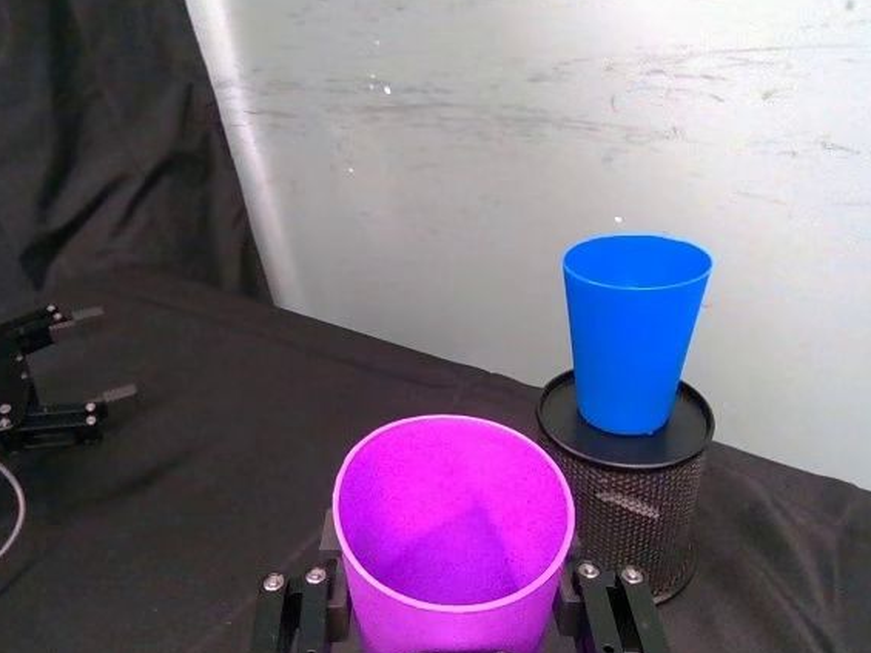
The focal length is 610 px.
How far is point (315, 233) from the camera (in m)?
1.022
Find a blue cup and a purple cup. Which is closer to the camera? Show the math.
Blue cup: pixel (625, 359), depth ≈ 26.7 cm
Purple cup: pixel (453, 512), depth ≈ 16.5 cm
Comparison: 16.5 < 26.7
Closer: purple cup
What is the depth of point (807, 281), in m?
0.605
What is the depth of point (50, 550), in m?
0.386
